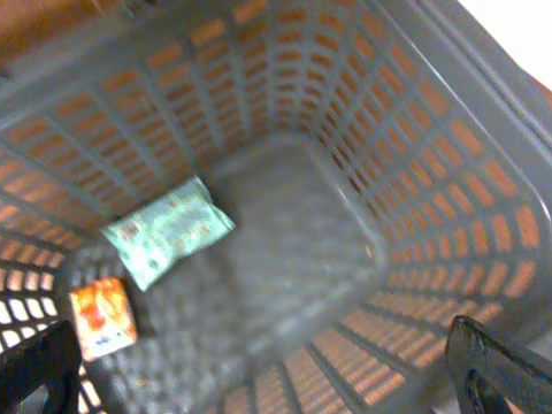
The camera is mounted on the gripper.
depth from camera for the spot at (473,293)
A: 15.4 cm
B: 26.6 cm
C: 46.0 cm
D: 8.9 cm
B
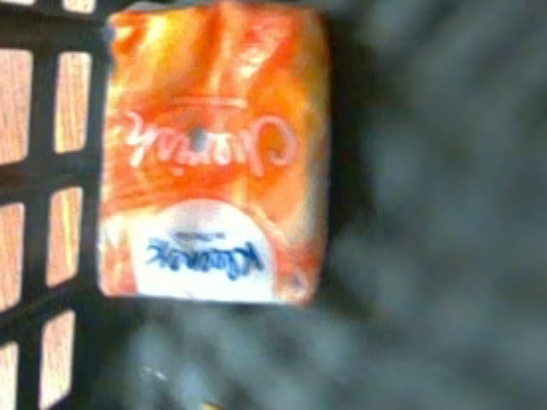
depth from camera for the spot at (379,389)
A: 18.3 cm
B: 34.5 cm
A
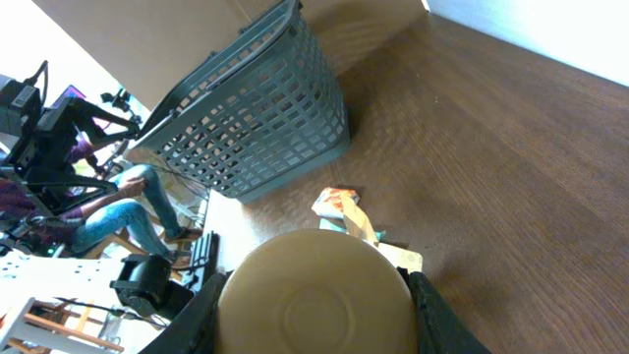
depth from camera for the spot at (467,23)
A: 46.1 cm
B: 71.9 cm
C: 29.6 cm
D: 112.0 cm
B
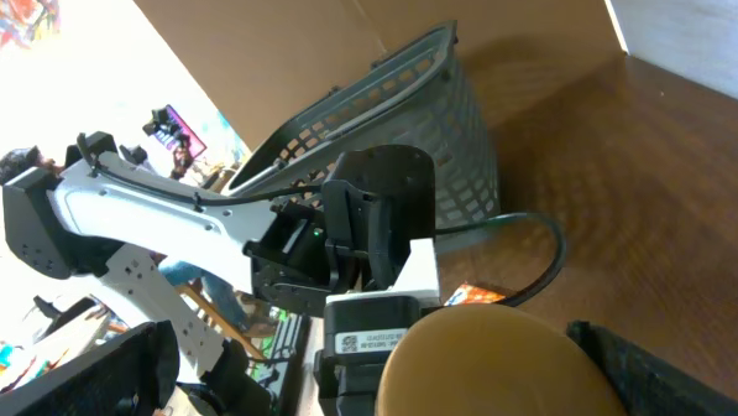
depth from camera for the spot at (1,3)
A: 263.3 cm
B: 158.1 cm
A
